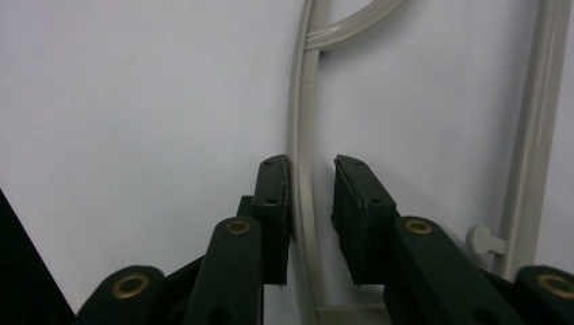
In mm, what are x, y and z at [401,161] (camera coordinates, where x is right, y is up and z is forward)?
(44, 1, 111)

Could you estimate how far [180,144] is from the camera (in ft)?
0.363

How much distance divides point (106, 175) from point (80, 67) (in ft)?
0.168

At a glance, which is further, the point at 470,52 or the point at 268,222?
the point at 470,52

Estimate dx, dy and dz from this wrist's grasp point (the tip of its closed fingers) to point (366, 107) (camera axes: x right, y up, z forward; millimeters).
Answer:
(22, 30, 1)

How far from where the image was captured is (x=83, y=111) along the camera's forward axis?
121 mm

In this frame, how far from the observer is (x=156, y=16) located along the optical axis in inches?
5.20

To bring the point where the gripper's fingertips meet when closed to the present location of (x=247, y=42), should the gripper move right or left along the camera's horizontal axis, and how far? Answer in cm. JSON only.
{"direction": "left", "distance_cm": 2.6}

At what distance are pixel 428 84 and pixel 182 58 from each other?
0.335 feet

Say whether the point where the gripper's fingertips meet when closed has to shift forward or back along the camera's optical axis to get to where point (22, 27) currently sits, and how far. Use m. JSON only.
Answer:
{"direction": "forward", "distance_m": 0.020}

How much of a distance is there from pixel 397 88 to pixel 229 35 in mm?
75

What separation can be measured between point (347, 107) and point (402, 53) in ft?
0.107

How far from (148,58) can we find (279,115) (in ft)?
0.220

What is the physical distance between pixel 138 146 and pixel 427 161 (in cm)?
11.3

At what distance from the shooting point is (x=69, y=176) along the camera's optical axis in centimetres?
11.4

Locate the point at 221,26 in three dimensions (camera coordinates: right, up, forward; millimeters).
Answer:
(-29, 61, 130)

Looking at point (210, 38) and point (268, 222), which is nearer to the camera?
point (268, 222)

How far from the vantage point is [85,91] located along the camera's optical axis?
123 millimetres

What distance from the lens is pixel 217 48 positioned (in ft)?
0.419

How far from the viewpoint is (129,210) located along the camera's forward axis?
0.112 metres

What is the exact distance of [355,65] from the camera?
0.381 ft

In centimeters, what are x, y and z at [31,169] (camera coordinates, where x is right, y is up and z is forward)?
(-9.9, -0.3, 11.4)

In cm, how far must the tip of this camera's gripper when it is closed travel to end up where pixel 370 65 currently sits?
5.3

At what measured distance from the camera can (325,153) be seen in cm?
11.1
